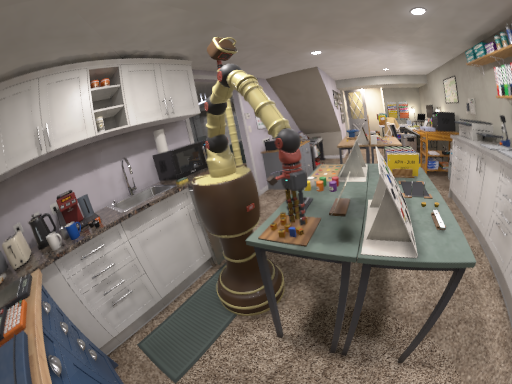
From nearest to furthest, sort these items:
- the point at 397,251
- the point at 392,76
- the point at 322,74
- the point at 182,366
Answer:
1. the point at 397,251
2. the point at 182,366
3. the point at 322,74
4. the point at 392,76

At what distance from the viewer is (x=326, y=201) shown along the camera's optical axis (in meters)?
0.961

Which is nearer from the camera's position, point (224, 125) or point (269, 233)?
point (269, 233)

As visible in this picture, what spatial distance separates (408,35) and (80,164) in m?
3.685

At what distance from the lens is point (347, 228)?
0.702 metres

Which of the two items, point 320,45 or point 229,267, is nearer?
point 229,267

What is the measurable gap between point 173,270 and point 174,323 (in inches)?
17.68

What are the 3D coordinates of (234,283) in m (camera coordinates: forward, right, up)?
(1.298, -0.152, -0.645)

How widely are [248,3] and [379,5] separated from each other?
1.089 metres

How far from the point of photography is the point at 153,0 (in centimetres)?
66.2

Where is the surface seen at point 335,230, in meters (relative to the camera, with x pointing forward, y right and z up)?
(0.710, 0.304, -0.147)

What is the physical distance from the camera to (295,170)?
62.2cm

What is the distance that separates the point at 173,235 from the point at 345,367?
1528 mm

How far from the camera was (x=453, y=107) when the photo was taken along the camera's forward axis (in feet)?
7.060

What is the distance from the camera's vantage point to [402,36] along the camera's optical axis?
1.394 m

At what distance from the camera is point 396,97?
467.3 cm

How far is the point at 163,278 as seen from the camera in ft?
4.519

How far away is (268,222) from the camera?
885 mm

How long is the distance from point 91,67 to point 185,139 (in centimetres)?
138.2

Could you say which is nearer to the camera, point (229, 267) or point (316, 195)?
point (316, 195)

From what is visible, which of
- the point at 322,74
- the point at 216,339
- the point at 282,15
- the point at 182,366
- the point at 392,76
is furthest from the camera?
the point at 392,76

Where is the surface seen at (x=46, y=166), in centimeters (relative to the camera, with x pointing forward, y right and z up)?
(95.4, -169.0, 20.6)

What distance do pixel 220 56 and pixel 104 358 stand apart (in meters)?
2.084
